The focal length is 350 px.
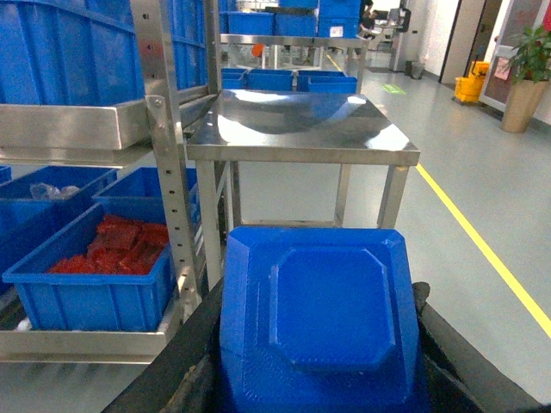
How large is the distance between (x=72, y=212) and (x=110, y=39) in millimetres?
788

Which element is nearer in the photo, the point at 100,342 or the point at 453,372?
the point at 453,372

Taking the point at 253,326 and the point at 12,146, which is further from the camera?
the point at 12,146

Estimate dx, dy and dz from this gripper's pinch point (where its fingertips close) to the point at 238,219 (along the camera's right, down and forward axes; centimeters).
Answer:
(-21.4, -0.1, 148.9)

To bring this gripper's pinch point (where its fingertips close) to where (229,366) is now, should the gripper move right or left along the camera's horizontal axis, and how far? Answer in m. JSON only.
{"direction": "left", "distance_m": 0.019}

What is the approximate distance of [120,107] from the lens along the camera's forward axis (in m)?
0.575

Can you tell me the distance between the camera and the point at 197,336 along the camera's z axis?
0.231 ft

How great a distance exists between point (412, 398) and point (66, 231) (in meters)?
1.146

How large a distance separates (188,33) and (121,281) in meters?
0.804

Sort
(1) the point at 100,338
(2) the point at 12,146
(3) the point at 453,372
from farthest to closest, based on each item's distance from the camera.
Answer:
(1) the point at 100,338 > (2) the point at 12,146 > (3) the point at 453,372

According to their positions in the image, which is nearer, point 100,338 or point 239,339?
point 239,339

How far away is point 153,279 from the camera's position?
2.648 ft

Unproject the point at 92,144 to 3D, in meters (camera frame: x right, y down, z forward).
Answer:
(-0.320, -0.118, 0.580)

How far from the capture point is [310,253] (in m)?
0.074

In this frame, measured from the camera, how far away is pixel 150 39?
24.25 inches

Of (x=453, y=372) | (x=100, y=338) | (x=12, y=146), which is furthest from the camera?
(x=100, y=338)

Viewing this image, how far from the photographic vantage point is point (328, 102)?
1.195m

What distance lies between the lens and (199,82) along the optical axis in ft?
4.253

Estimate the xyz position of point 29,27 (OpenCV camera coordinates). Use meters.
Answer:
(-0.375, -0.277, 0.512)

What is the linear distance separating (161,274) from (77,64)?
502mm

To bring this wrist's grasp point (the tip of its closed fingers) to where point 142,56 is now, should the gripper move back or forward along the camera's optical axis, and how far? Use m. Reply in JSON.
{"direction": "forward", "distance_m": 0.528}

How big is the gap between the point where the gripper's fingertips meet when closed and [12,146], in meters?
0.686

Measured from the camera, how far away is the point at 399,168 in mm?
847

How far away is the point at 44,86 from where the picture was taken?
0.549m

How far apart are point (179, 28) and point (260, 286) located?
115.3 cm

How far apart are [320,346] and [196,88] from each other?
3.947 ft

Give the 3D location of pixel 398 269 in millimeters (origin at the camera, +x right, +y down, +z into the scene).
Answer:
(24, 12, 75)
